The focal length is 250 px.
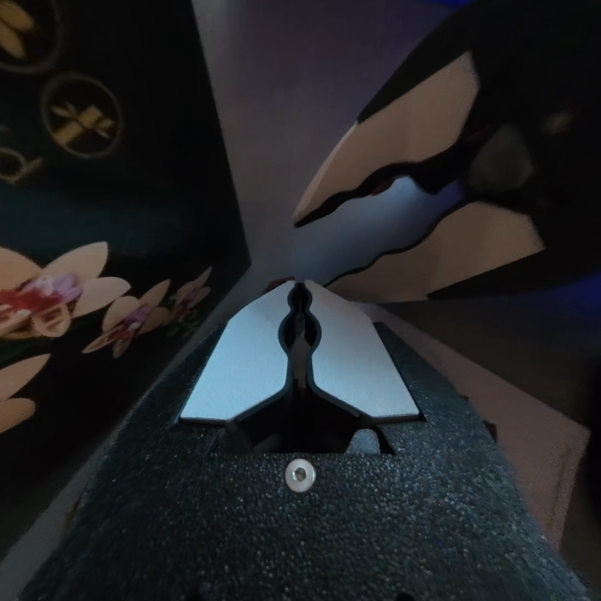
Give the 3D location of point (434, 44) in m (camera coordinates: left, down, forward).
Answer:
(-0.047, -0.090, 0.088)

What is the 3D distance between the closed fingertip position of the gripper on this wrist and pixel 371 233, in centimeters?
7.3

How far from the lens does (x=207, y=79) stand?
0.059m

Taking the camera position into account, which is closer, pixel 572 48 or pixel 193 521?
pixel 193 521

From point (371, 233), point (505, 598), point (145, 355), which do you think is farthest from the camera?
point (371, 233)

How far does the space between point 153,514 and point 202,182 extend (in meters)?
0.082

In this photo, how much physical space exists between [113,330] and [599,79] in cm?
16.2

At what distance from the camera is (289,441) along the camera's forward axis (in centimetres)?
13.9

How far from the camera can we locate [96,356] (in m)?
0.084

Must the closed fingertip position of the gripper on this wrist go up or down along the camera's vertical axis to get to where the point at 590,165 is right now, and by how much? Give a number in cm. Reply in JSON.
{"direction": "up", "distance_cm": 3.1}

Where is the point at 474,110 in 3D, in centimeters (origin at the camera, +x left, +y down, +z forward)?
(-6.1, -6.6, 8.8)

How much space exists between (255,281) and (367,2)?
0.306 meters

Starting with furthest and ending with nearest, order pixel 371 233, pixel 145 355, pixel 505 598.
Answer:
pixel 371 233 → pixel 145 355 → pixel 505 598

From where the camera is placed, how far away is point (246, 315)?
101 millimetres

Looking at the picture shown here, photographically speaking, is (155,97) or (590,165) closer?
(155,97)

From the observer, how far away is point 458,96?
8.8 centimetres

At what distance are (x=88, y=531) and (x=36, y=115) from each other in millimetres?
71

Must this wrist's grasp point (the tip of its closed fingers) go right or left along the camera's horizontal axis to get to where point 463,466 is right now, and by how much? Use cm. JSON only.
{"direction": "right", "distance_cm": 3.5}

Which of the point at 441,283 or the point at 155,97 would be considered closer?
the point at 155,97

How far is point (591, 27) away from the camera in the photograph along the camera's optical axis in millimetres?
68

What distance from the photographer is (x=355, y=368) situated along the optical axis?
0.077 meters

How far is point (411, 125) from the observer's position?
0.097m

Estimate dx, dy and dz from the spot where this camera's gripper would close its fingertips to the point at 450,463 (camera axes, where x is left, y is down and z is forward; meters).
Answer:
(-0.032, 0.044, -0.090)

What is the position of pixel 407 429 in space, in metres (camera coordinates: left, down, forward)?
(-0.026, 0.031, 0.061)

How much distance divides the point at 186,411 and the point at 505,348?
191 mm

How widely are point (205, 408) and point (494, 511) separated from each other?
6.5 cm

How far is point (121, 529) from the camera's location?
1.70 inches
